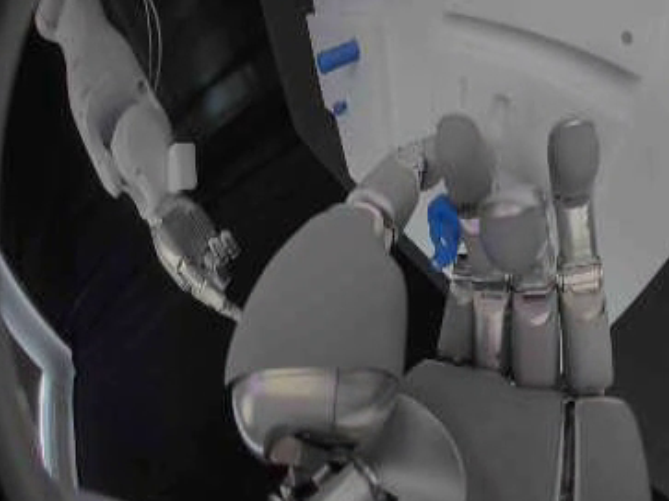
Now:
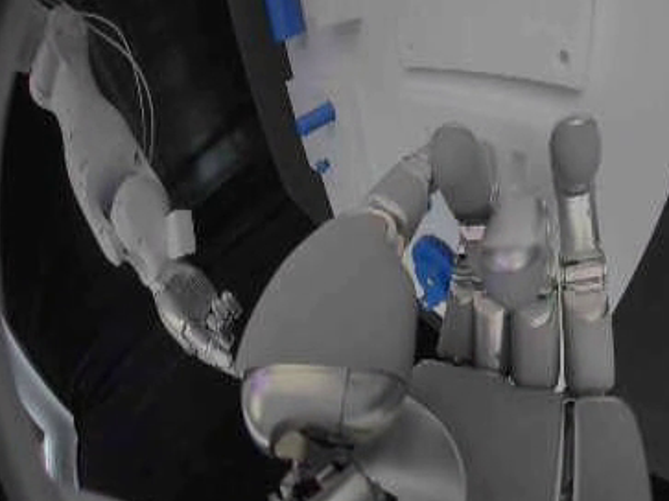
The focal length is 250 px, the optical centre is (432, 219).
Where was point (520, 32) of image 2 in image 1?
[584, 1]
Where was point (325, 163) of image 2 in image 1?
[342, 105]
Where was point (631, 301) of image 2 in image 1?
[648, 300]
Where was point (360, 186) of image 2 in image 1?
[378, 136]
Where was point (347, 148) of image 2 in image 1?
[369, 91]
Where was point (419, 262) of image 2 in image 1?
[434, 221]
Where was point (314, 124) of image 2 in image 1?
[334, 62]
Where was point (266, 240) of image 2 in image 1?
[272, 177]
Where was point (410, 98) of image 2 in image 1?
[448, 47]
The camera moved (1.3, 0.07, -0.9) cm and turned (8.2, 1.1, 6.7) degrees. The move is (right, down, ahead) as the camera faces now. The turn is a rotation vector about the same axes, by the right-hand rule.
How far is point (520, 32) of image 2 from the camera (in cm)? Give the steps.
In image 1: (584, 1)
Lens distortion: too large to triangulate
Estimated depth ≈ 9.5 cm
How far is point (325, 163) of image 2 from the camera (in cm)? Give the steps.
In image 1: (342, 105)
Lens distortion: too large to triangulate
Estimated depth ≈ 27.0 cm
